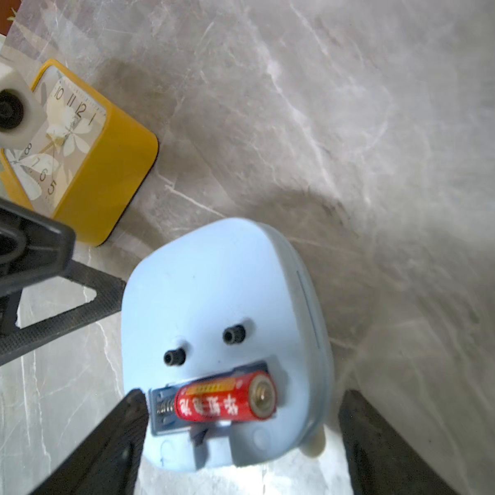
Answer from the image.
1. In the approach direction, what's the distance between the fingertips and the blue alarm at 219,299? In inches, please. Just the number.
1.1
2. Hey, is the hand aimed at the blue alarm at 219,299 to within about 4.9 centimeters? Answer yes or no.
Yes.
